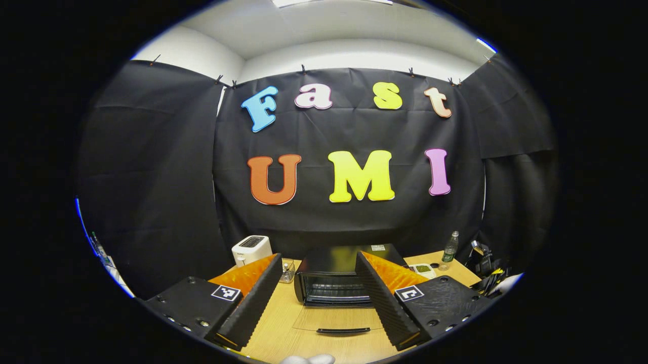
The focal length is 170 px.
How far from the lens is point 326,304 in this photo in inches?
14.56

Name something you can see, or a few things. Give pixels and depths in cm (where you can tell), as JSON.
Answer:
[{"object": "white toaster", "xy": [250, 248], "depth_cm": 54.3}, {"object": "small glass jar", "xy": [286, 270]}, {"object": "black electric oven", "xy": [331, 275], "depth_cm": 35.3}]

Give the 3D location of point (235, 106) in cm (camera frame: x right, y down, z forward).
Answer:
(-57.9, -60.4, 84.3)

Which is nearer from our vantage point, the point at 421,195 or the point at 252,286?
the point at 252,286

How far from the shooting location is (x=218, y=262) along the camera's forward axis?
2.389 ft

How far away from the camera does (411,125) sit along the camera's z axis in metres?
0.718

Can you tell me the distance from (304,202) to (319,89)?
72.9 cm

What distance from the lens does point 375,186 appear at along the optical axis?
2.493 feet

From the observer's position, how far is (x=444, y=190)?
69.9 centimetres

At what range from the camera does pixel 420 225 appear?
2.357ft

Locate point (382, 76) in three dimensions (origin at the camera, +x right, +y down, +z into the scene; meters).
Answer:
(0.378, -0.774, 0.725)

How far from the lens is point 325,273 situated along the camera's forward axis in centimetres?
36.3

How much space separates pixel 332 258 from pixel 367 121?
28.93 inches

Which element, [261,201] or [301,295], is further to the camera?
[261,201]

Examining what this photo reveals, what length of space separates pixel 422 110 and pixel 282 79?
35.00 inches

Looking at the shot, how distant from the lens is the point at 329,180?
0.781 m

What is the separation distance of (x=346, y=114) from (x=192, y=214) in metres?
1.012

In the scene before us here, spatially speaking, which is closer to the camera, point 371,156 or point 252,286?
point 252,286
